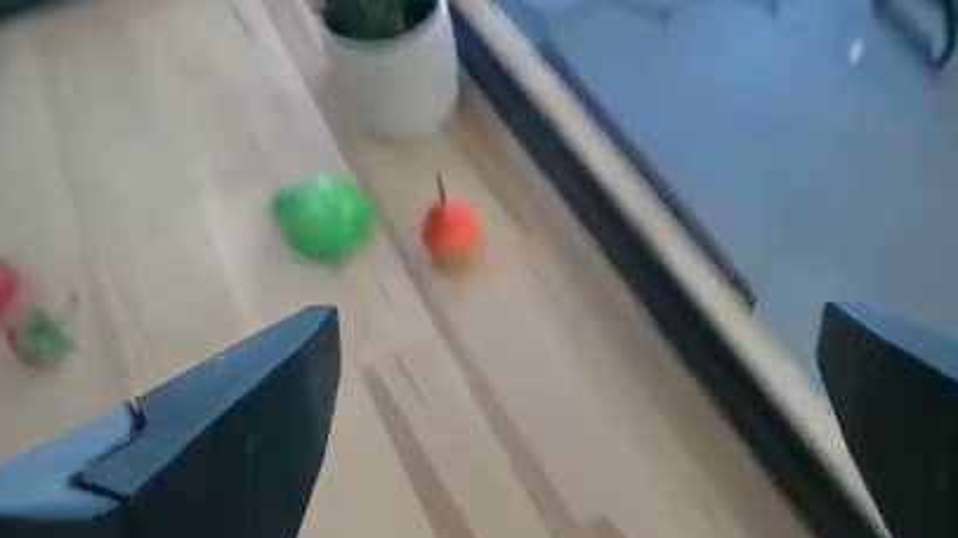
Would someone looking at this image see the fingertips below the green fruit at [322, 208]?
Yes.
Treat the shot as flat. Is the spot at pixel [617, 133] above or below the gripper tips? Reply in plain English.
In the shot, the spot at pixel [617, 133] is above the gripper tips.
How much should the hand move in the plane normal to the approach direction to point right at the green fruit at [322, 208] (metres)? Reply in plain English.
Shift 0.121 metres left and 0.098 metres down.
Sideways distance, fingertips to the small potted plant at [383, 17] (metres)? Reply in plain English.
Looks like 0.090 metres left.
